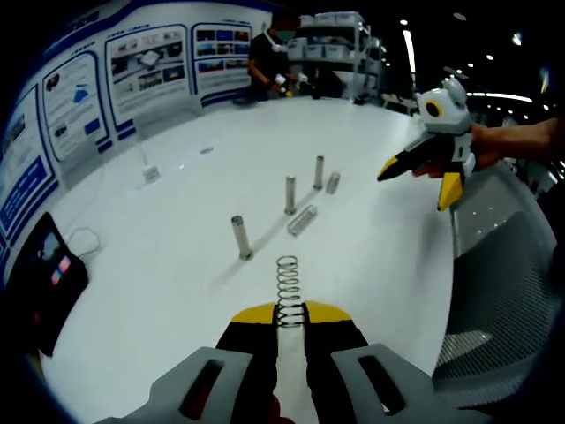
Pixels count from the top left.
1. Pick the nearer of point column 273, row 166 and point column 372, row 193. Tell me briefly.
Looks like point column 372, row 193.
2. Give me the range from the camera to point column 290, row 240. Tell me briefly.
9.1 inches, roughly.
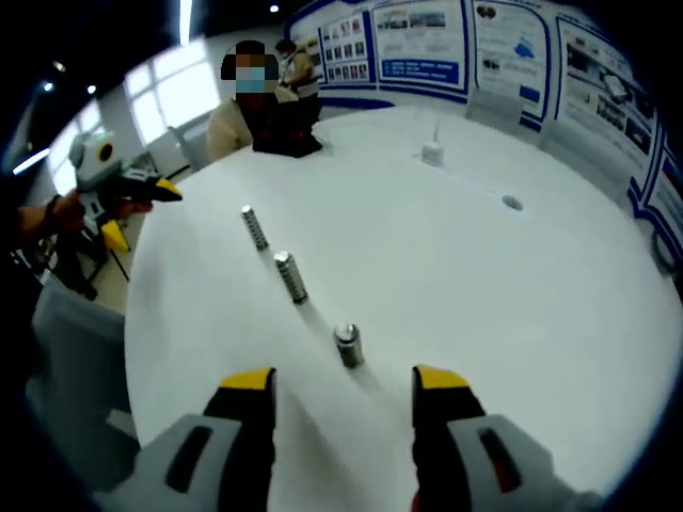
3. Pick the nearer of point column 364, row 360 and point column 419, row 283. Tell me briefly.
Looks like point column 364, row 360.
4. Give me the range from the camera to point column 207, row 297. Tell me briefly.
8.7 inches, roughly.
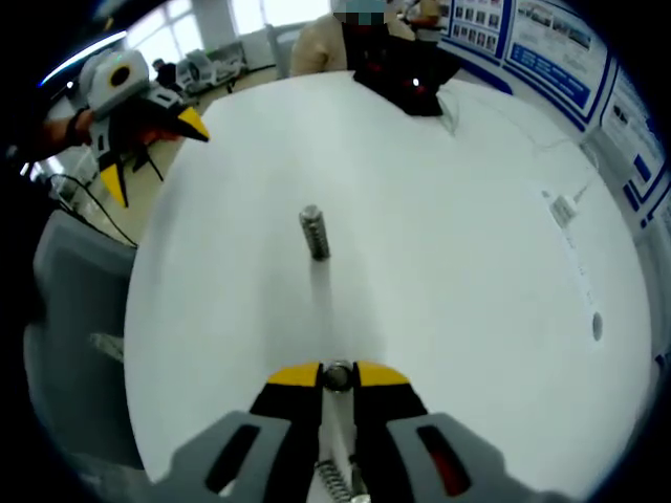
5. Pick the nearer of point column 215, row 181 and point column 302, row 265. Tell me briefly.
Looks like point column 302, row 265.
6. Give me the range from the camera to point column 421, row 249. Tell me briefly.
7.2 inches, roughly.
